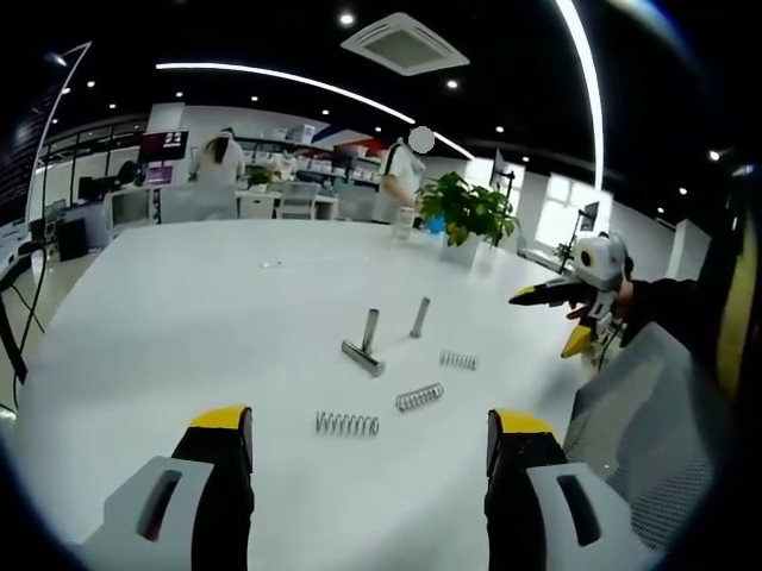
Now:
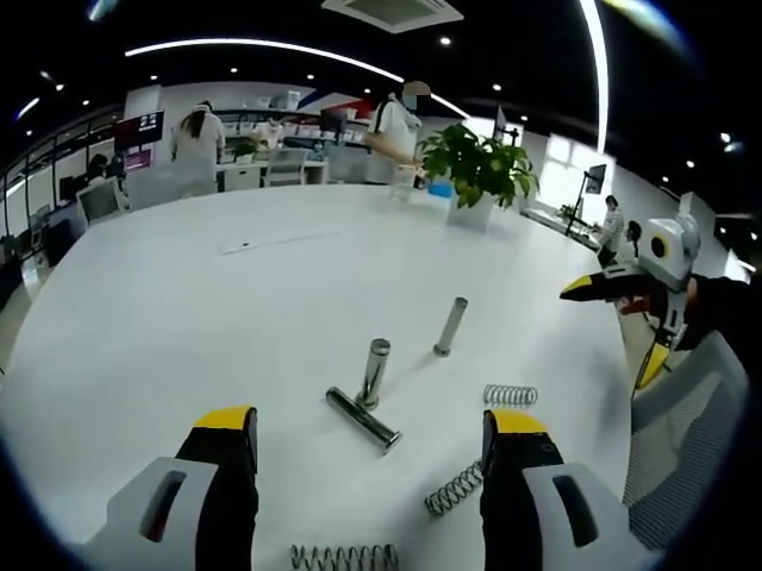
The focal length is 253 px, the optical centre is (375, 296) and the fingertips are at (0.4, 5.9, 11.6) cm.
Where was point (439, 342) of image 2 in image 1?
[413, 329]
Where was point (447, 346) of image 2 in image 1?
[418, 332]
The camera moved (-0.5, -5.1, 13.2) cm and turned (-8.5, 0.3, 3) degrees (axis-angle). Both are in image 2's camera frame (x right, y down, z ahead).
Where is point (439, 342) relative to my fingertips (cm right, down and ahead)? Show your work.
In image 1: (413, 329)
Lens distortion: small
Without the rotation = (413, 329) rotated by (8.5, -0.3, -3) degrees = (412, 289)
Disparity in y = 289 − 342 = -53 px
Pixels from centre = 289 − 296 = -7 px
Depth = (focal length × move down − pixels from centre × move ahead) ÷ disparity = (253 × (-5.1) − (-7) × 13.2) ÷ (-53) = (-1290.3 − (-92.4)) ÷ (-53) = -1197.9 ÷ (-53) = 22.6 cm
Right of the camera ≈ 6.0 cm
Down from the camera ≈ 4.3 cm
Offset = (right, down, depth) − fingertips = (6.0, 4.3, 22.6) − (0.4, 5.9, 11.6) = (5.6, -1.6, 11.0) cm
Would the fingertips close on that exact spot? no
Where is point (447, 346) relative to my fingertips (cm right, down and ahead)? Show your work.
In image 1: (418, 332)
Lens distortion: small
Without the rotation = (418, 332) rotated by (8.5, -0.3, -3) degrees = (417, 292)
Disparity in y = 292 − 346 = -54 px
Pixels from centre = 292 − 296 = -4 px
Depth = (focal length × move down − pixels from centre × move ahead) ÷ disparity = (253 × (-5.1) − (-4) × 13.2) ÷ (-54) = (-1290.3 − (-52.8)) ÷ (-54) = -1237.5 ÷ (-54) = 22.9 cm
Right of the camera ≈ 6.8 cm
Down from the camera ≈ 4.8 cm
Offset = (right, down, depth) − fingertips = (6.8, 4.8, 22.9) − (0.4, 5.9, 11.6) = (6.4, -1.1, 11.3) cm
Would the fingertips close on that exact spot? no
